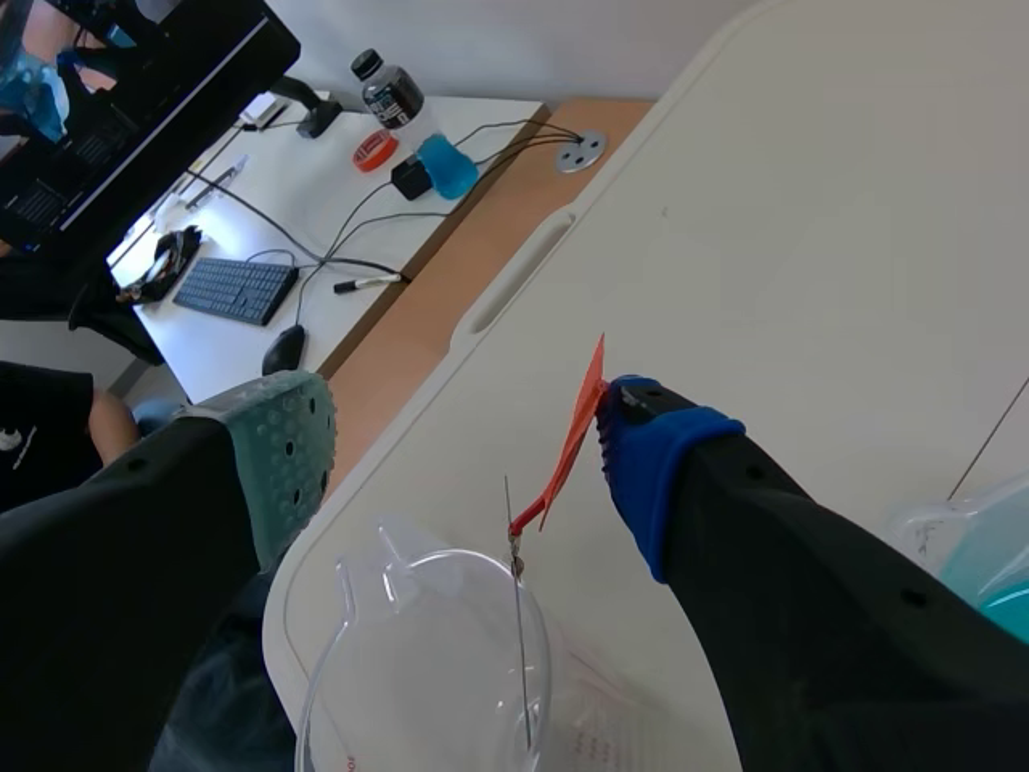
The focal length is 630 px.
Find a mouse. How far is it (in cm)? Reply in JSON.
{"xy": [283, 354], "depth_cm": 90.1}
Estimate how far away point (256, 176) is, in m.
1.426
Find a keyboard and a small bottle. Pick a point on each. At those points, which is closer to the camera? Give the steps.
Keyboard: pixel (237, 290), depth ≈ 112.2 cm
Small bottle: pixel (391, 92), depth ≈ 79.9 cm
Depths: 79.9 < 112.2
Closer: small bottle
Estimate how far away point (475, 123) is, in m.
1.015
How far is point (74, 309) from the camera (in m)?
2.005
